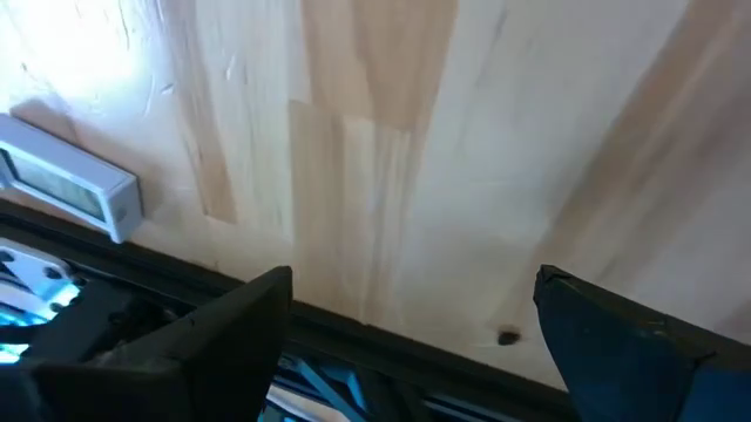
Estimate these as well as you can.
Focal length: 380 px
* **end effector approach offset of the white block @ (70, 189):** 6.2 centimeters
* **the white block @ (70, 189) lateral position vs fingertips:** left 14.5 centimeters
